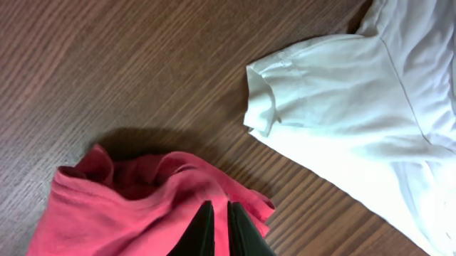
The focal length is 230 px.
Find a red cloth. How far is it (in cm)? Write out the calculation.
Pixel: (124, 205)
Endpoints: (48, 200), (269, 200)
Span in pixels = 269 - 48 = 221 px
Actual span ≈ 14.2 cm
Depth = focal length * actual span / span in pixels = 230 * 14.2 / 221 = 14.8 cm
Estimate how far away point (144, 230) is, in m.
0.142
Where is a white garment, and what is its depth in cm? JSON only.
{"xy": [350, 99], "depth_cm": 15.2}
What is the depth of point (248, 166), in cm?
17.0
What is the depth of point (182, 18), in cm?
14.4
